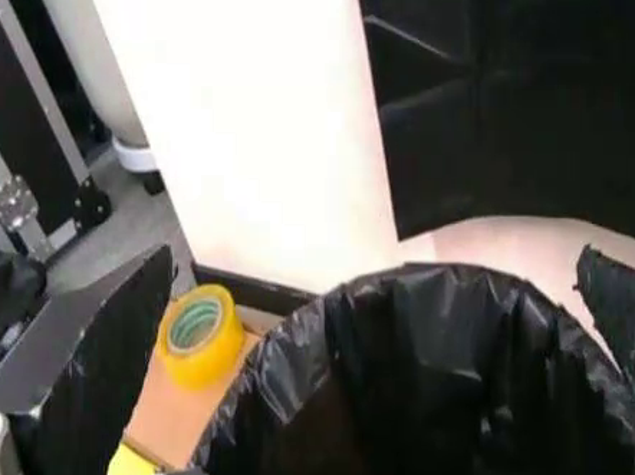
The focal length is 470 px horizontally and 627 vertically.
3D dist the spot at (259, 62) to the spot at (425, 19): 24.2 cm
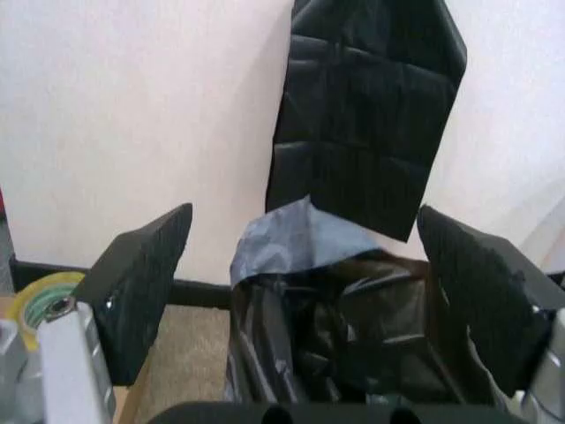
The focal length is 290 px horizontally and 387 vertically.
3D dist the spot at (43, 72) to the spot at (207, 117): 25.4 cm
